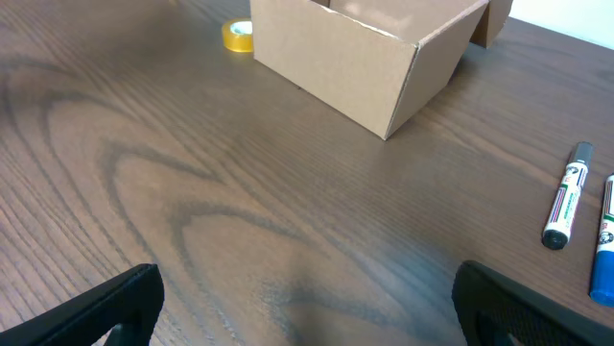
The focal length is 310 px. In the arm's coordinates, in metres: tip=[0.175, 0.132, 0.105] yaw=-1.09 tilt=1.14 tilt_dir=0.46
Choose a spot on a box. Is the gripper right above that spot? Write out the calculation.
Box: at (367, 52)
Where the gripper would land: below the picture
Offset right in the picture ~ 0.053 m
Offset up in the picture ~ 0.209 m
Picture right, in the arm's axes = (cos(yaw), sin(yaw)) = (cos(-1.09), sin(-1.09)) = (0.462, -0.887)
Picture up, in the arm's axes = (-sin(yaw), cos(yaw)) = (0.887, 0.462)
Move = offset right * picture right + offset up * picture up = 0.053 * (0.462, -0.887) + 0.209 * (0.887, 0.462) = (0.210, 0.050) m
Target = tip + move = (0.175, 0.132) + (0.210, 0.050) = (0.385, 0.182) m
Distance to move = sqrt(0.210**2 + 0.050**2) = 0.216 m
Lined up (within 0.02 m)? 0.216 >= 0.02, so no
